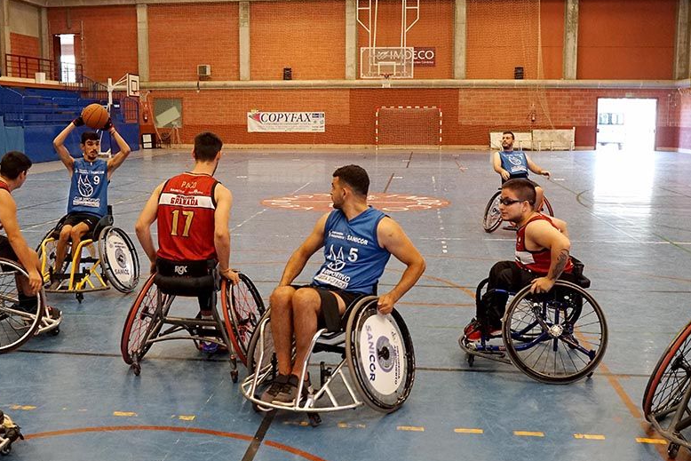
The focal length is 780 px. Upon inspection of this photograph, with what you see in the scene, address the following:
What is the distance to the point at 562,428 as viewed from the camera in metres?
4.39

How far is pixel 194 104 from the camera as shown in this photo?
118 feet

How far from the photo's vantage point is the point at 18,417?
439 centimetres

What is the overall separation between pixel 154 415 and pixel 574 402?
251 centimetres

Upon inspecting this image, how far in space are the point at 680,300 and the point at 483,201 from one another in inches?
321

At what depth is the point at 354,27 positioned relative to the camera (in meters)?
34.6

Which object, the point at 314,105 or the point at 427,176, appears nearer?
the point at 427,176

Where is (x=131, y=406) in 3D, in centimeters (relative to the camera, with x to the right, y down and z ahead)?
(-127, 104, 458)

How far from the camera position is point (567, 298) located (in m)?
5.33

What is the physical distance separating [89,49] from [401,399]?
35.5 metres

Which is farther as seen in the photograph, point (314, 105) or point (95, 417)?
point (314, 105)

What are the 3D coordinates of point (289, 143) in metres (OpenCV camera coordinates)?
(-2.63, -4.03, 36.16)

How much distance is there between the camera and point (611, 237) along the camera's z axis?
11070 mm

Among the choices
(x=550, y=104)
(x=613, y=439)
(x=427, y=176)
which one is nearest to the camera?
(x=613, y=439)

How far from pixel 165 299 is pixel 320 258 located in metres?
3.91

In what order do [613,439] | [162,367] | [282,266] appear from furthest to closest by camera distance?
[282,266]
[162,367]
[613,439]

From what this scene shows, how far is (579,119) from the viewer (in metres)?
34.7

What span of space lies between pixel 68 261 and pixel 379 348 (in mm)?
4248

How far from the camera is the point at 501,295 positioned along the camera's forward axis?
5.45 m

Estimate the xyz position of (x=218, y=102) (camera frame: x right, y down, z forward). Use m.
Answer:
(-5.91, -5.92, 36.00)

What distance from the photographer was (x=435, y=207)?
14.4m

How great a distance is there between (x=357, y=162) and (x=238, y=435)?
2353 centimetres

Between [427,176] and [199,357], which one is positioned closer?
[199,357]
